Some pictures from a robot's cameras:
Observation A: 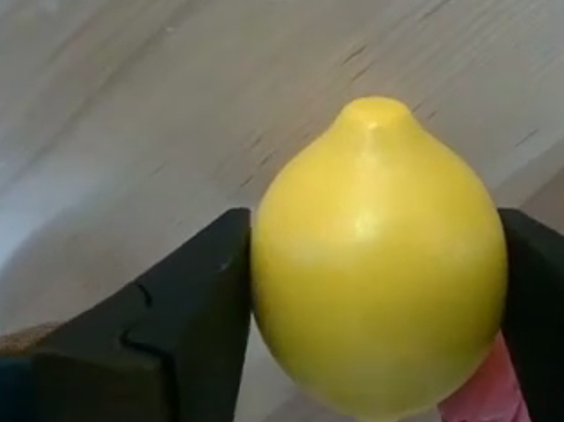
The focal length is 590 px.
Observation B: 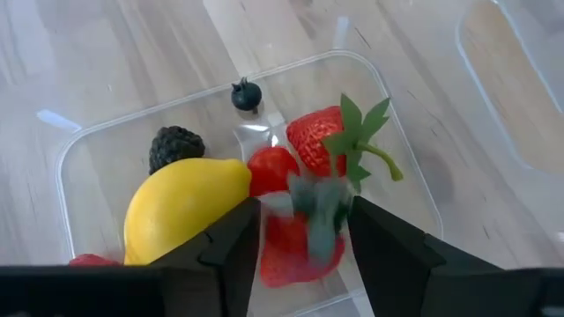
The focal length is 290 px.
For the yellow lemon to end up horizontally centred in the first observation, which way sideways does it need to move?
Left
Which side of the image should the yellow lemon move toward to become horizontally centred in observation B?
Right
